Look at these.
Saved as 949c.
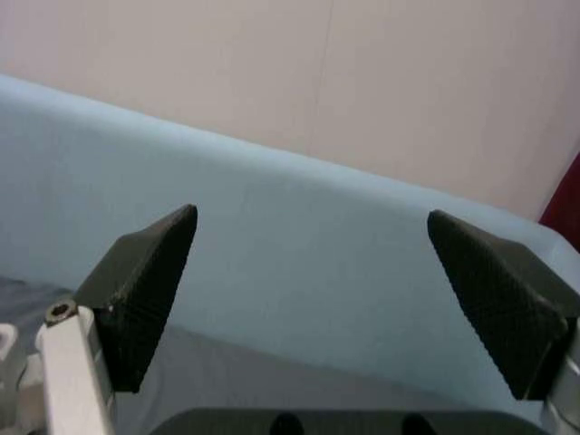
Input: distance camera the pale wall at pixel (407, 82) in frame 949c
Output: 475 mm
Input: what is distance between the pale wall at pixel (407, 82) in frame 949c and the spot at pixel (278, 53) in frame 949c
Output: 213 mm
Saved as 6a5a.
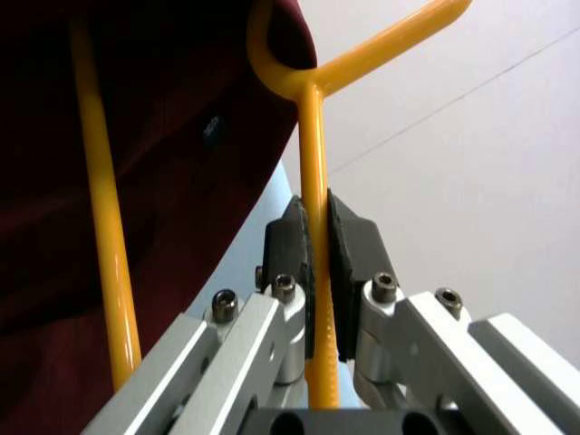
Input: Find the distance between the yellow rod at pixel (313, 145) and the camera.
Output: 137 mm
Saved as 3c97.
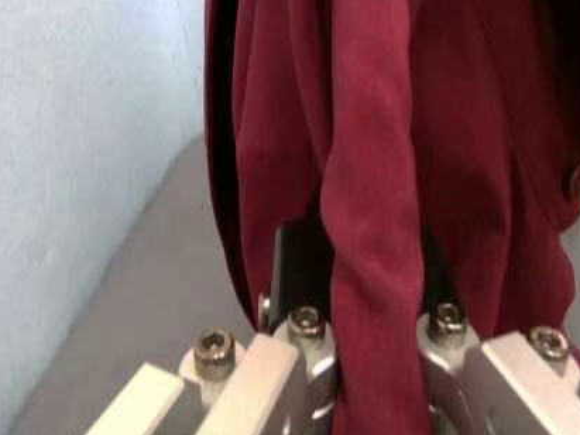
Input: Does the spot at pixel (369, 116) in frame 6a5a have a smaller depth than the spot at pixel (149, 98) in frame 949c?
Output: no
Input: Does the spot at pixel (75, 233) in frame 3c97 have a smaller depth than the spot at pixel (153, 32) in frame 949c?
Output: no
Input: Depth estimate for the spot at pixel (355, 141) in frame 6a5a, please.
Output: 620 mm
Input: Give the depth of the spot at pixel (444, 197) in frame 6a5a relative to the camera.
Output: 556 mm
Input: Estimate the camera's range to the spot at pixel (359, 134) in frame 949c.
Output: 489 mm
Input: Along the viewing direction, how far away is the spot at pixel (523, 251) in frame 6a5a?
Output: 508 mm
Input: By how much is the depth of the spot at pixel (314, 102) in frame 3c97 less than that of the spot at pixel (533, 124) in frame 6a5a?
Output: 420 mm
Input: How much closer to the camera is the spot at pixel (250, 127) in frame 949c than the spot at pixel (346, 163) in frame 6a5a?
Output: 119 mm
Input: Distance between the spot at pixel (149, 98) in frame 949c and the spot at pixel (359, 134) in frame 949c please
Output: 357 mm
